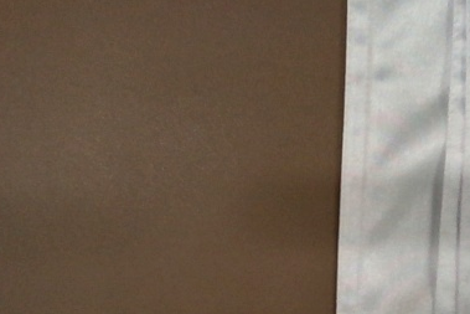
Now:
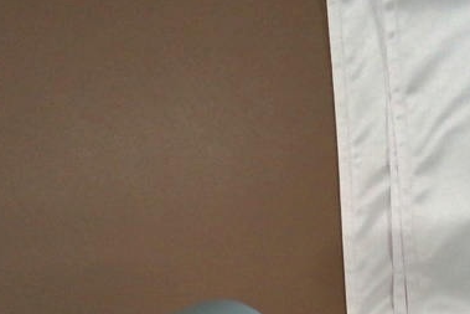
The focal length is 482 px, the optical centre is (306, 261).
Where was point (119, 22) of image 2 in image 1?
out of view
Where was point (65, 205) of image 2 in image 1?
out of view
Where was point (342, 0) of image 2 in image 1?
out of view
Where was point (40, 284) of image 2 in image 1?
out of view
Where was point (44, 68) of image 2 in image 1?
out of view
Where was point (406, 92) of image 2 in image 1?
out of view
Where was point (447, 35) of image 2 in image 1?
out of view
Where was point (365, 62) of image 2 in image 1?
out of view
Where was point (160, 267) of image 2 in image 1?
out of view
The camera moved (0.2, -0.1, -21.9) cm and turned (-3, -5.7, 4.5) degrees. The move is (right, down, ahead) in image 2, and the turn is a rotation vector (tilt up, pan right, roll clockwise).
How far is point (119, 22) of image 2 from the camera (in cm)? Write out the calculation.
In image 1: out of view, so can't triangulate
Depth by eye ~ 40.5 cm
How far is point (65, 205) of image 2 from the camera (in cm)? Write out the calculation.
In image 1: out of view, so can't triangulate
Depth by eye ~ 44.6 cm
